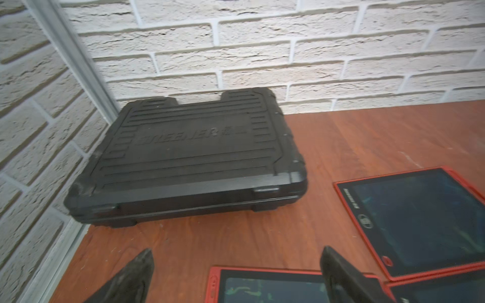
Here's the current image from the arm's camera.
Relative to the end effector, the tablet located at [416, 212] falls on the right.
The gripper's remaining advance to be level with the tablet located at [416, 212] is 13.3 cm.
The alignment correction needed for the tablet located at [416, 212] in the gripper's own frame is 27.3 cm right and 10.3 cm down.
